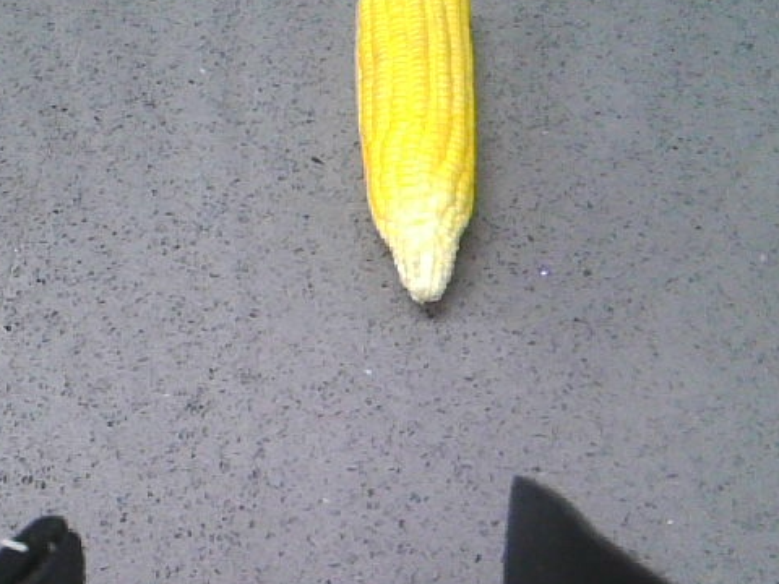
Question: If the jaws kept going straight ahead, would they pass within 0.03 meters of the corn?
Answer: no

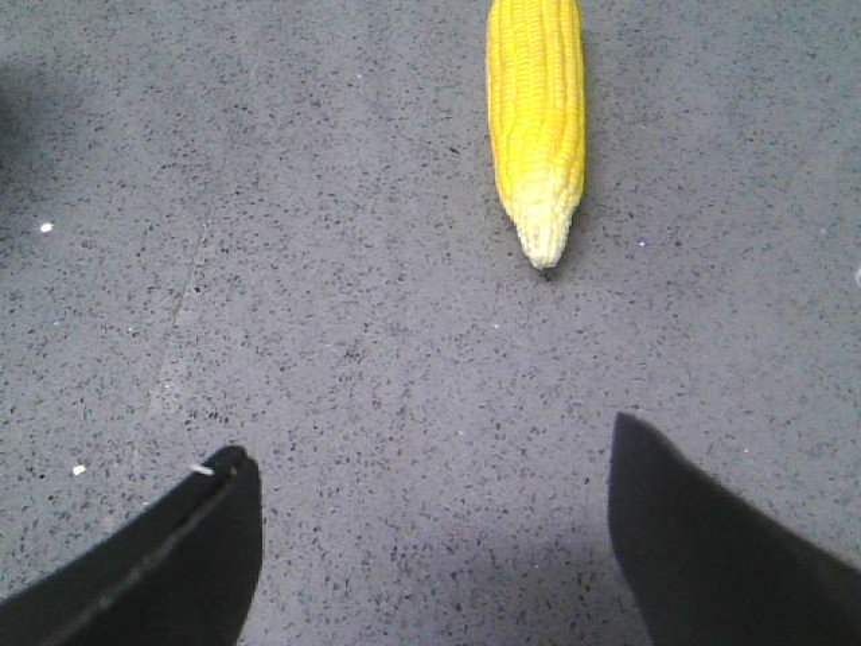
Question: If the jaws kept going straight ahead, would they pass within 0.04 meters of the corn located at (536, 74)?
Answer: no

